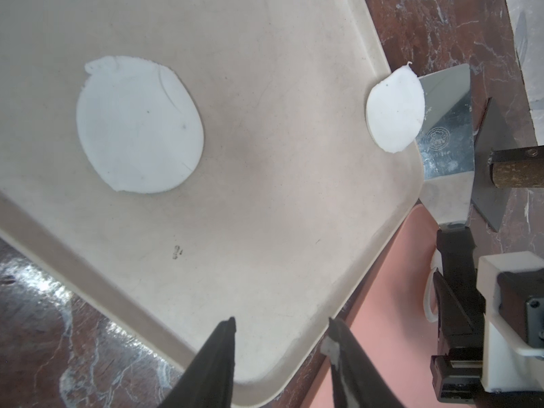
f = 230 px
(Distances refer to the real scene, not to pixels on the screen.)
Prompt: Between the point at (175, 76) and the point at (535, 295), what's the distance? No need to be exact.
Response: Around 9 inches, point to point.

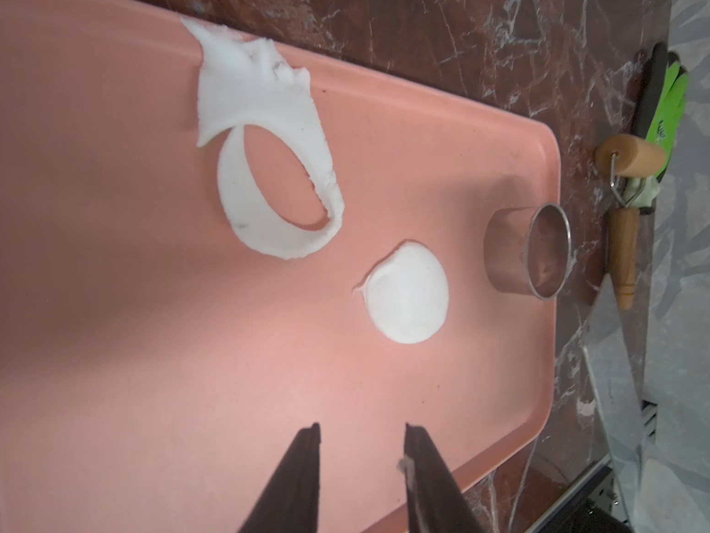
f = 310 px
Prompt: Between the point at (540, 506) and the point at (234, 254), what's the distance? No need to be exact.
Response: Around 16 inches, point to point.

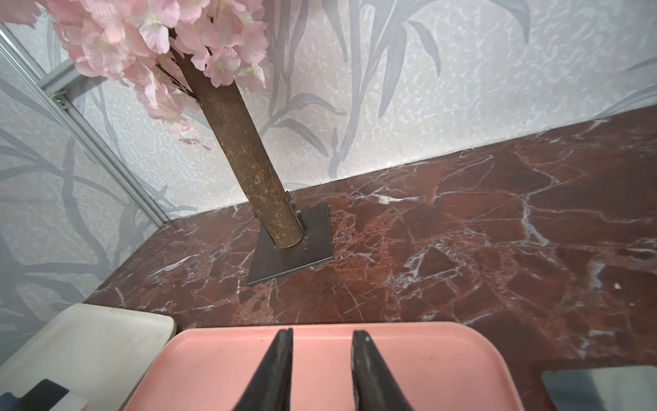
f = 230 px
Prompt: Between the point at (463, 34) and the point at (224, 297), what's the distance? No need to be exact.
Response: Around 21 inches, point to point.

